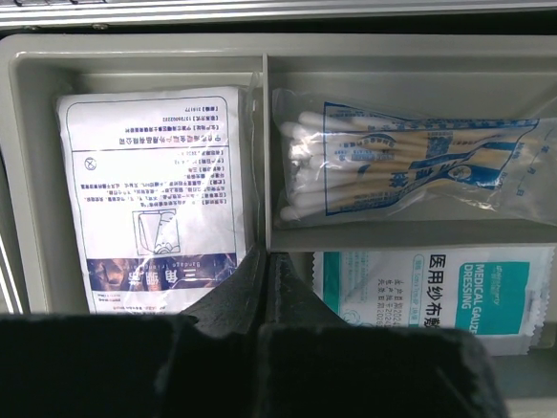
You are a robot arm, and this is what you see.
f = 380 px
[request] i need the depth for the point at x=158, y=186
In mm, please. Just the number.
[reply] 138
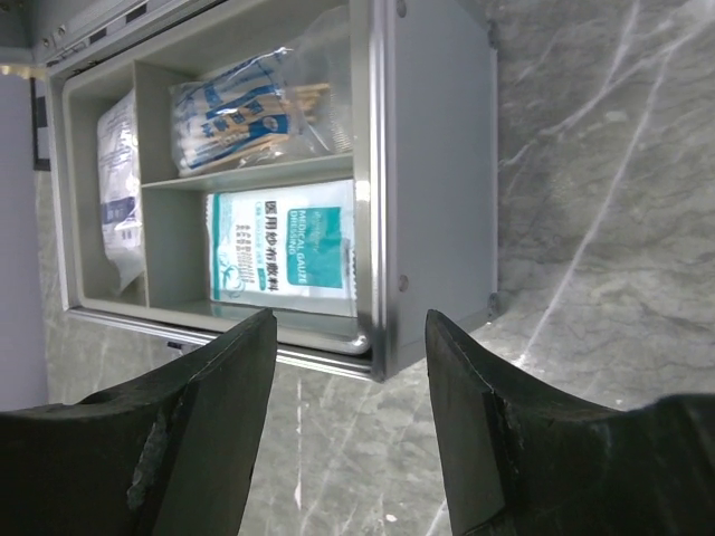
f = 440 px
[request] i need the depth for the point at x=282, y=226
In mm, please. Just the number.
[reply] 211
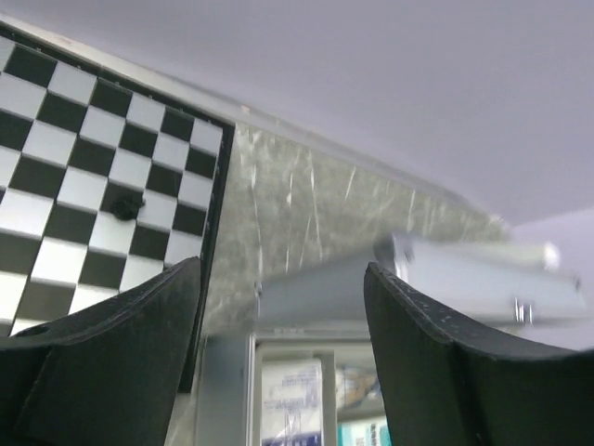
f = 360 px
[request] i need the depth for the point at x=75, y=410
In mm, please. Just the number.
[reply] 67
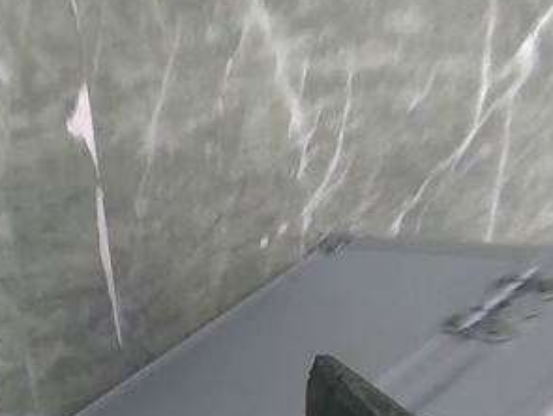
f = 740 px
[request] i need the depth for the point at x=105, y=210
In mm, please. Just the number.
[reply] 274
